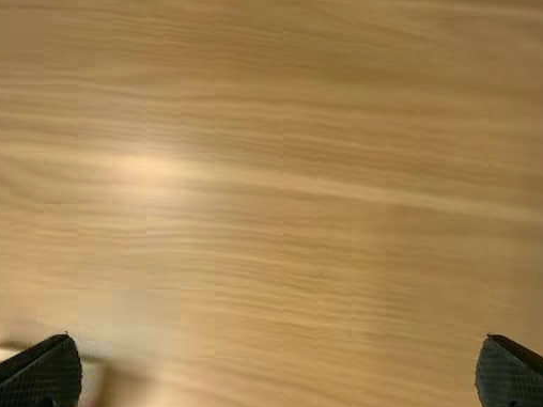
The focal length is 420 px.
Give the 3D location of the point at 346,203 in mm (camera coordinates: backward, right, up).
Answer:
(-304, 55, 0)

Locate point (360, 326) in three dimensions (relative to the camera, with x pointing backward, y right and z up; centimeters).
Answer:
(-28.0, 6.1, -8.4)

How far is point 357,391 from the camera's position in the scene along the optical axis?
26.9 cm

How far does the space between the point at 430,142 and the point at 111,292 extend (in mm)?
260

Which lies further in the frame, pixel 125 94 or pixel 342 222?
pixel 125 94

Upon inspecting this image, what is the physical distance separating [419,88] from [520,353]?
0.28 meters

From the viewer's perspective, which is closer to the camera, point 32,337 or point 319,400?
point 319,400

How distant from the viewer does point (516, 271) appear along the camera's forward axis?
0.925 feet

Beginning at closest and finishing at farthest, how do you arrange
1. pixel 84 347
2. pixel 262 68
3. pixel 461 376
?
pixel 461 376, pixel 84 347, pixel 262 68

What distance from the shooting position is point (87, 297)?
0.986 feet

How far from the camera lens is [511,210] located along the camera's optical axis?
29.3cm

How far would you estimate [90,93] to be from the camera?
1.138ft

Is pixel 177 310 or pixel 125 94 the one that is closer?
pixel 177 310

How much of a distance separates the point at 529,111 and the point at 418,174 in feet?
0.33

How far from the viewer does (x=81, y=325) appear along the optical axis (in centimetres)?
29.5

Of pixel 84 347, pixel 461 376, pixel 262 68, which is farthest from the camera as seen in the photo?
pixel 262 68

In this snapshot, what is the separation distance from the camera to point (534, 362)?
0.07 m

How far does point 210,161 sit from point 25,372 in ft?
0.83

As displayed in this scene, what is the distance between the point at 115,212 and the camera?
0.32 metres

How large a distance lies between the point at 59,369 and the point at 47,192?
275 mm

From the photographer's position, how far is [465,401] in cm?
26.3

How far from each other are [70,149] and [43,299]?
0.12m

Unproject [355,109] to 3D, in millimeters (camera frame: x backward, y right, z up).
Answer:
(-324, 66, 74)
